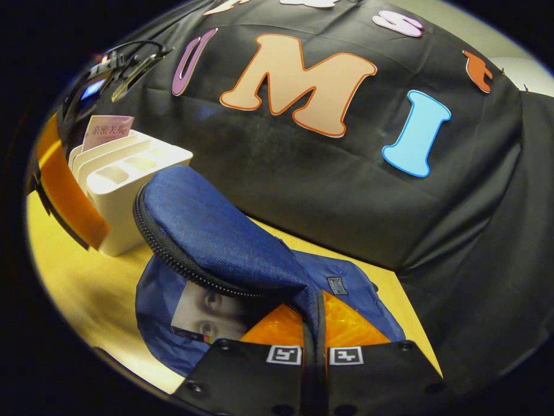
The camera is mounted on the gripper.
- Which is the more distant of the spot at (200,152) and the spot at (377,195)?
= spot at (200,152)
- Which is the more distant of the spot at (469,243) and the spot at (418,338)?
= spot at (469,243)
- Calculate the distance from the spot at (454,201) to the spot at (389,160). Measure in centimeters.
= 28.7
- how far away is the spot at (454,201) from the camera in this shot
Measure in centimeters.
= 42.2
